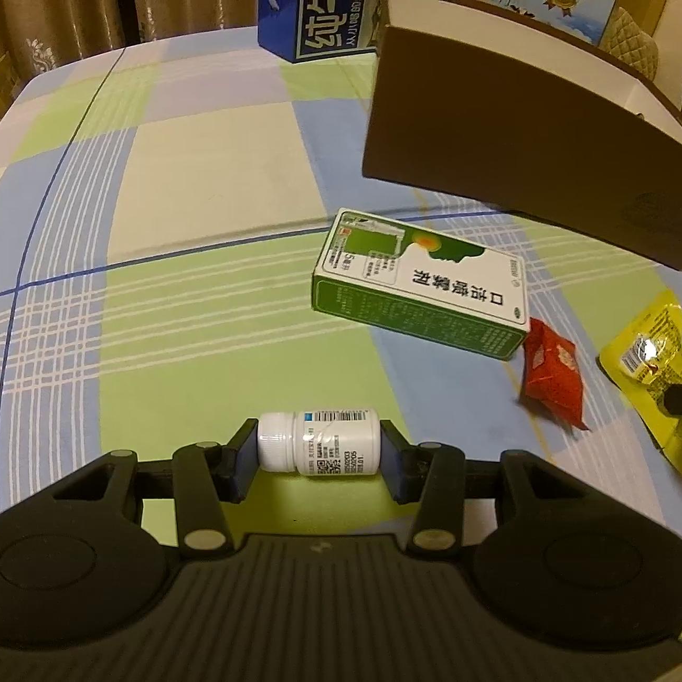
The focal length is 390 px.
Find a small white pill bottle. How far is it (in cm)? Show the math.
Pixel: (324, 444)
Edges: (319, 409), (320, 477)
Size in the image = √((320 − 319)² + (477 − 409)²) = 68 px
Physical size ≈ 2.6 cm
Distance from the camera = focal length × physical size / size in the image = 390 × 2.6 / 68 = 14.9 cm
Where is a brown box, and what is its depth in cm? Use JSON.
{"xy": [540, 137], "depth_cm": 20.7}
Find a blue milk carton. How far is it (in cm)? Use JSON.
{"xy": [314, 26], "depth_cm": 34.4}
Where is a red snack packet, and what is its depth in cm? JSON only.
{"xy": [553, 375], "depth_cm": 17.2}
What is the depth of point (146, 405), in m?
0.179
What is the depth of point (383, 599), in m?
0.047
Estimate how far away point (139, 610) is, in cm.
4.1
